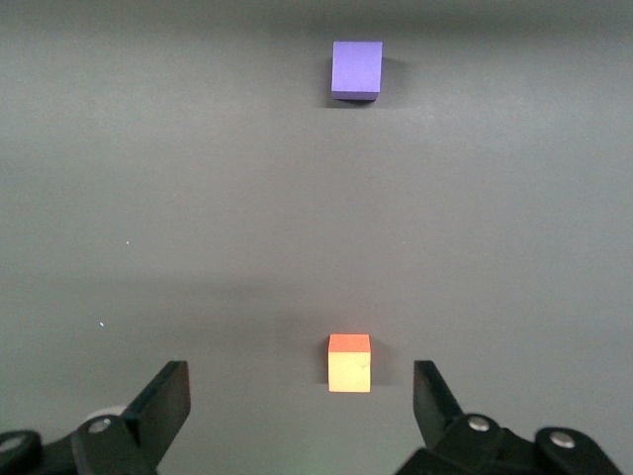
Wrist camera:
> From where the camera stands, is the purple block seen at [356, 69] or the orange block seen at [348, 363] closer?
the purple block
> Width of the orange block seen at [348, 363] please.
~63mm
